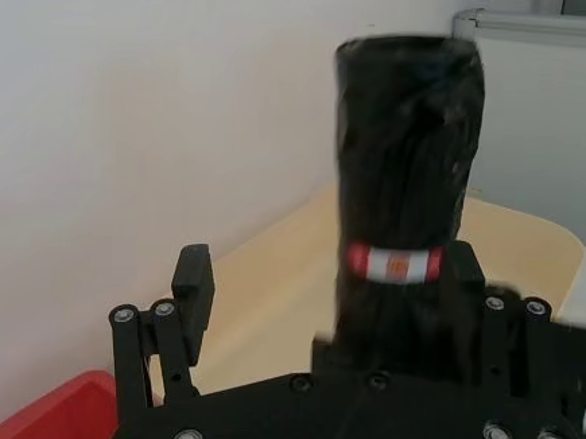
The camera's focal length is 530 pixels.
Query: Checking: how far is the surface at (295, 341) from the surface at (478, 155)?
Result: roughly 41.4 cm
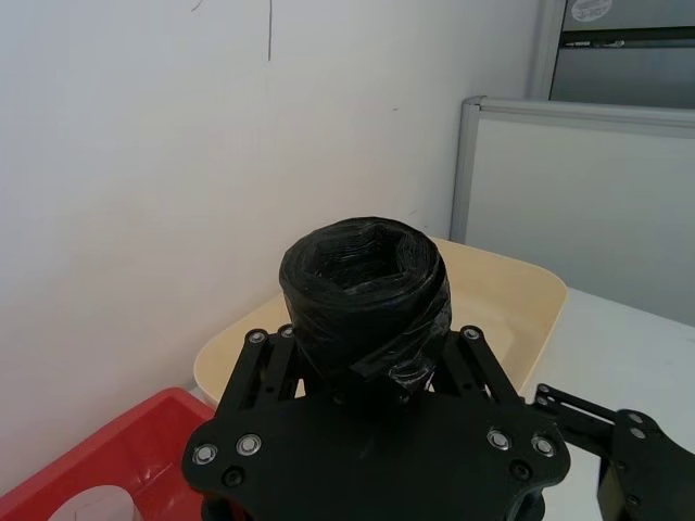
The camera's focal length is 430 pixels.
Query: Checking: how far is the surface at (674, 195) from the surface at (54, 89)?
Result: roughly 71.9 cm
